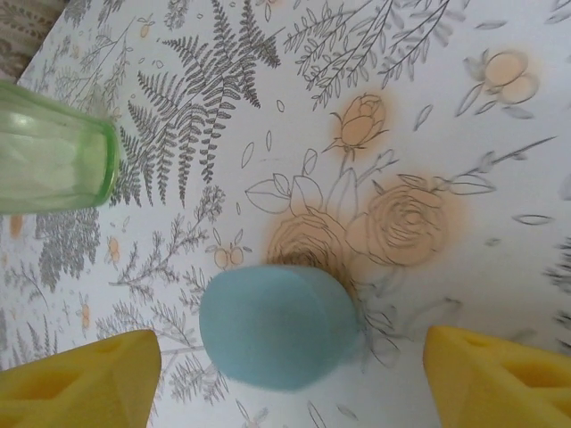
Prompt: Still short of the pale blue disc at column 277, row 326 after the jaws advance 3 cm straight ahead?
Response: no

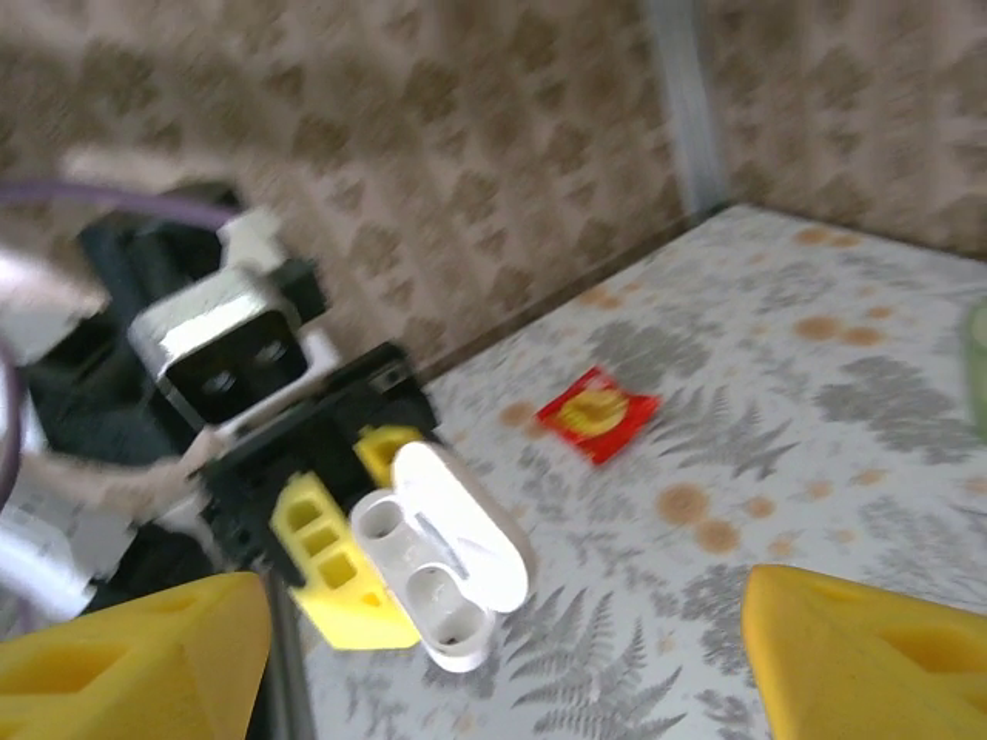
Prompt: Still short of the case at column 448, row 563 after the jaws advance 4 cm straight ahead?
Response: yes

